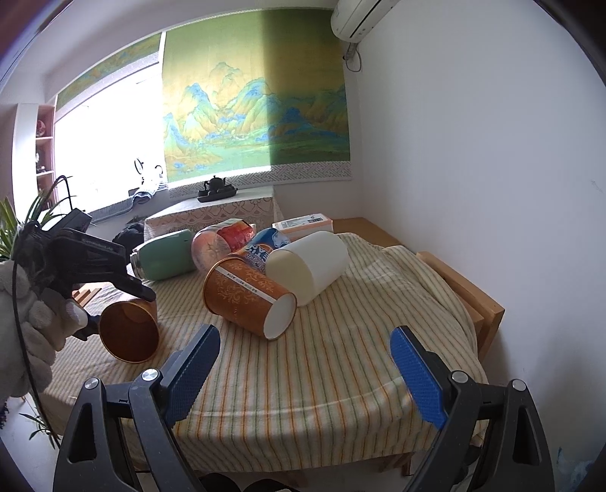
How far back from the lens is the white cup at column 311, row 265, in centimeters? Approximately 25.7 centimeters.
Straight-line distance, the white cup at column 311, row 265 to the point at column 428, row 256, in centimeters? Approximately 31.2 centimeters.
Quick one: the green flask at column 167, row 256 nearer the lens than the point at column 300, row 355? Nope.
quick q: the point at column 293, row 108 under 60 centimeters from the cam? Nope.
